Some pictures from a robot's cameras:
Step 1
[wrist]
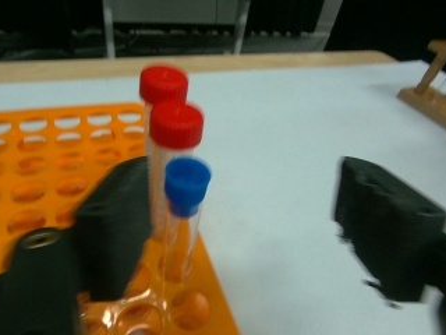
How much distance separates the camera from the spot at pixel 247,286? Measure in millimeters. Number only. 199
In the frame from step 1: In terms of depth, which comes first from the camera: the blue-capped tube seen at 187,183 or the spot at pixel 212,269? blue-capped tube seen at 187,183
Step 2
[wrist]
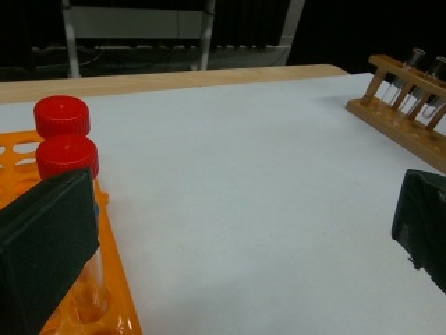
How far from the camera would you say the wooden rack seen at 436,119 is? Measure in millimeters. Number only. 426
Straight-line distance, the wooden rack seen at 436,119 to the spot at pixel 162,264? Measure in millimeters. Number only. 425
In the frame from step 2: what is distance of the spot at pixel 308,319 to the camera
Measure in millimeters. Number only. 205
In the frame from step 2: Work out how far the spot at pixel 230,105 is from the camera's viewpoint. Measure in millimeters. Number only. 421
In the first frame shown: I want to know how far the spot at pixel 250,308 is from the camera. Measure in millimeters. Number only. 188
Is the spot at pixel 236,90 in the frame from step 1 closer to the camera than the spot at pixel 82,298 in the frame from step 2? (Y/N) N
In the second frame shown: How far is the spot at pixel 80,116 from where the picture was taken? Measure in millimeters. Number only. 121
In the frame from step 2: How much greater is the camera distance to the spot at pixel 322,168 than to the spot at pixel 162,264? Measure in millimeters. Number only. 130
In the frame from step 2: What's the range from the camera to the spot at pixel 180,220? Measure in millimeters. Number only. 248
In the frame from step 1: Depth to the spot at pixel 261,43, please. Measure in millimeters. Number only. 2310
